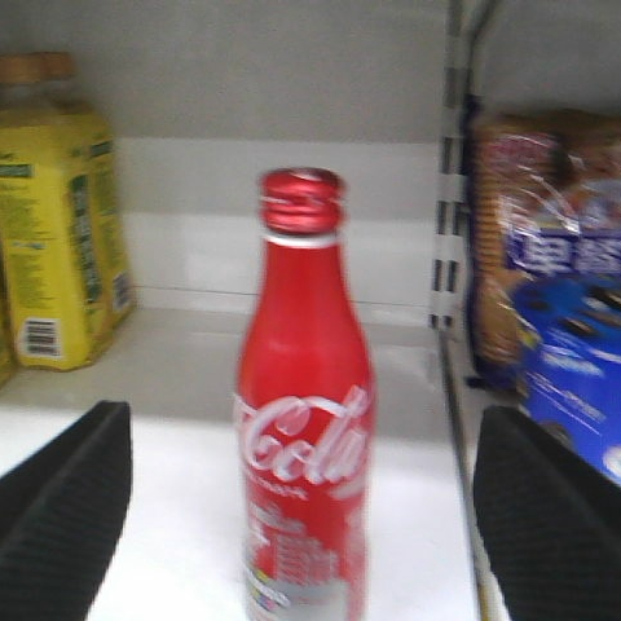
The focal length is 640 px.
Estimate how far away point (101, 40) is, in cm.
49.4
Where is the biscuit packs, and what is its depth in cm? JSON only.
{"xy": [620, 258], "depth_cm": 40.9}
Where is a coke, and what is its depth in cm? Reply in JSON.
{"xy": [302, 428], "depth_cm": 22.1}
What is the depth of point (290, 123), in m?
0.499
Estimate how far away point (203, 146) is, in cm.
51.5
